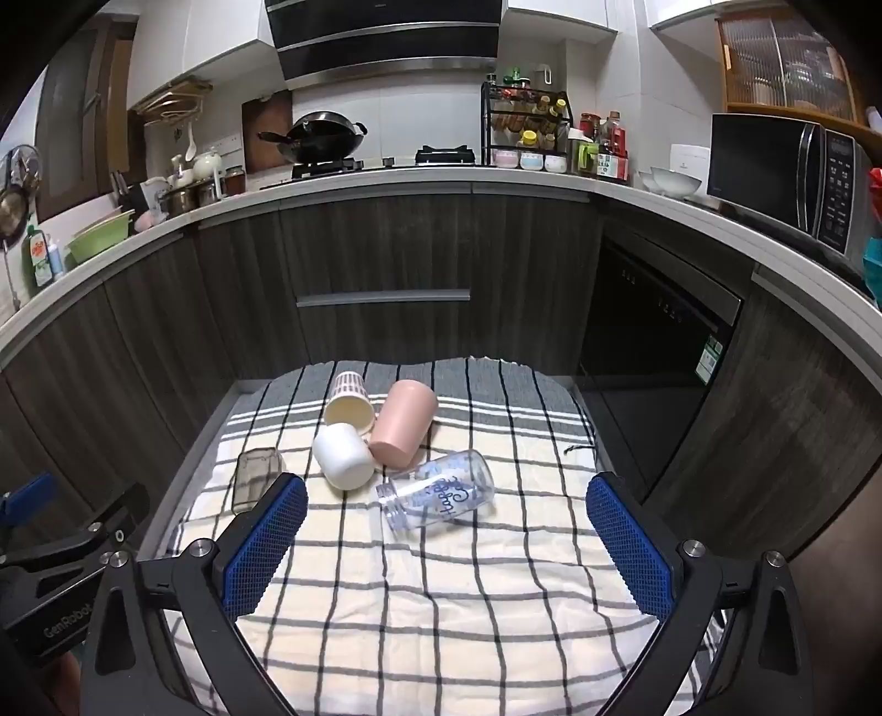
> To crop this photo so the white cup near x=344, y=458 stays in but the dishwasher is cut off, which side should I trim from, left or right?
[a] left [b] right
b
> If the dishwasher tows the pink cup near x=405, y=416 behind it, which way is the pair heading in the image, left or right?
[a] right [b] left
a
> In a depth map where nearer surfaces are rendered brighter, which of the pink cup near x=405, y=416 or the dishwasher would appear brighter?
[a] the pink cup [b] the dishwasher
a
> To touch the white cup near x=344, y=458, would the camera have to travel farther than the dishwasher is from it?
[a] yes [b] no
b
